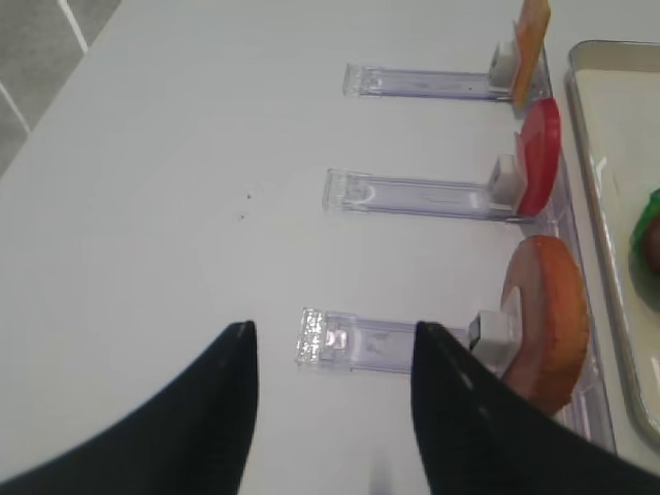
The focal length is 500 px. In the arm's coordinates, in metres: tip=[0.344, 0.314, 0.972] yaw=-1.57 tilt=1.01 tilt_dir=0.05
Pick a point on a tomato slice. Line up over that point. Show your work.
Tomato slice: at (539, 154)
Where the gripper would land: (356, 488)
Error right in the picture ≈ 0.130 m
Error up in the picture ≈ 0.187 m
Picture right, in the arm's axes = (cos(yaw), sin(yaw)) = (cos(-1.57), sin(-1.57)) = (0.001, -1.000)
Picture up, in the arm's axes = (-sin(yaw), cos(yaw)) = (1.000, 0.001)
Move = error right × picture right + error up × picture up = 0.130 × (0.001, -1.000) + 0.187 × (1.000, 0.001) = (0.187, -0.130) m
Goal = tip + move = (0.344, 0.314) + (0.187, -0.130) = (0.531, 0.184) m
Distance to move = √(0.187² + (-0.130)²) = 0.228 m
Lined up before moving (within 0.02 m)? 0.228 ≥ 0.02, so no
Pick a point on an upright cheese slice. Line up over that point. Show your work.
Upright cheese slice: at (531, 31)
Where the gripper would land: (356, 488)
Error right in the picture ≈ 0.152 m
Error up in the picture ≈ 0.314 m
Picture right, in the arm's axes = (cos(yaw), sin(yaw)) = (cos(-1.57), sin(-1.57)) = (0.001, -1.000)
Picture up, in the arm's axes = (-sin(yaw), cos(yaw)) = (1.000, 0.001)
Move = error right × picture right + error up × picture up = 0.152 × (0.001, -1.000) + 0.314 × (1.000, 0.001) = (0.314, -0.152) m
Goal = tip + move = (0.344, 0.314) + (0.314, -0.152) = (0.658, 0.162) m
Distance to move = √(0.314² + (-0.152)²) = 0.349 m
Lined up before moving (within 0.02 m)? 0.349 ≥ 0.02, so no
